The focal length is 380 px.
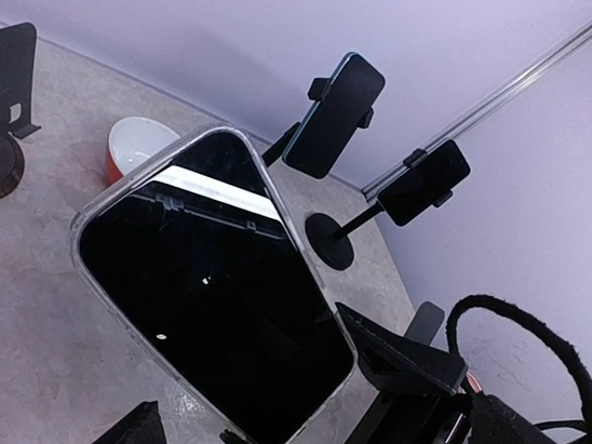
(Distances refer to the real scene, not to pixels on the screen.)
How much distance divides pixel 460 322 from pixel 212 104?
696mm

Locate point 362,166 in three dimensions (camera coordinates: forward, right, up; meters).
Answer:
(0.931, 0.164, 0.137)

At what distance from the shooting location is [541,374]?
63.5 cm

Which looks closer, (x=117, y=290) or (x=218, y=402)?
(x=117, y=290)

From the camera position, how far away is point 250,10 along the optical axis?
0.520 metres

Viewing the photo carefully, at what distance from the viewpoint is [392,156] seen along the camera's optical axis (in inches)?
36.68

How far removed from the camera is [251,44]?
1.880ft

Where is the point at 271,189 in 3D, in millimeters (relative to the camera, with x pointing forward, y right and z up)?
(145, -9, 12)

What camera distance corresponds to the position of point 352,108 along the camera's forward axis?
0.418 metres

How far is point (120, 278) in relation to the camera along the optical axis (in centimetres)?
11.3

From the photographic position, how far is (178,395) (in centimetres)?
30.7

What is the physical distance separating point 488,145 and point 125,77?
79.9 centimetres

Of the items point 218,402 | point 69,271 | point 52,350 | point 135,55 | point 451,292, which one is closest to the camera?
point 218,402

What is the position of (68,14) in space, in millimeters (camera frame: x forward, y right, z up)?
(425, -328, 298)

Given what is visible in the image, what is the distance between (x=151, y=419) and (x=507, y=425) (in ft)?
0.290

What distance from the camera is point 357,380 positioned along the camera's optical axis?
506 millimetres

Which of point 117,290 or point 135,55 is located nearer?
point 117,290

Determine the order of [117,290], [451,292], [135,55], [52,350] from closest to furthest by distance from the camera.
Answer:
[117,290], [52,350], [135,55], [451,292]

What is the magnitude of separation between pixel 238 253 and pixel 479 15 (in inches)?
29.06

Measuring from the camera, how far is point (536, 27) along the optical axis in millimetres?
659

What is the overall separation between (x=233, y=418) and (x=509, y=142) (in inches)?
34.99

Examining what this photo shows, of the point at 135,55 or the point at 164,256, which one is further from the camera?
the point at 135,55

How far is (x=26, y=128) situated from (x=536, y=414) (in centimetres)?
94.8
